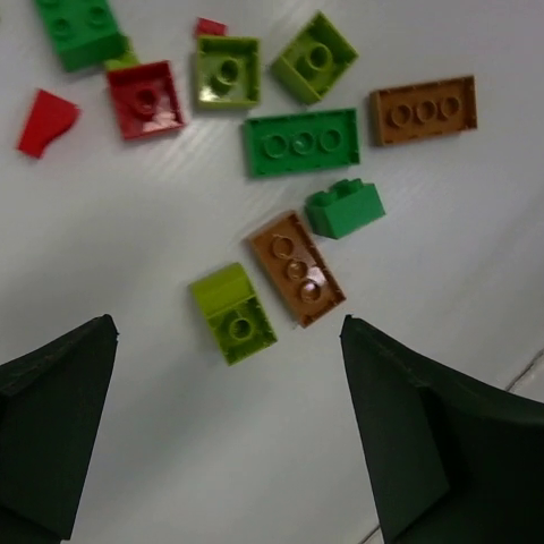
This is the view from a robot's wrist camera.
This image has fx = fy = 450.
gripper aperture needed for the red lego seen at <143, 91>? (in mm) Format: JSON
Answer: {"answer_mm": 31}
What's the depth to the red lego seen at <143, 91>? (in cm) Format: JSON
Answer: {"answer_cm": 21.5}
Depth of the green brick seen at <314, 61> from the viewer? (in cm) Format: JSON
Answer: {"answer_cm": 23.7}
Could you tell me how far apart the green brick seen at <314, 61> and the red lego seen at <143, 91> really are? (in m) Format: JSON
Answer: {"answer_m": 0.093}
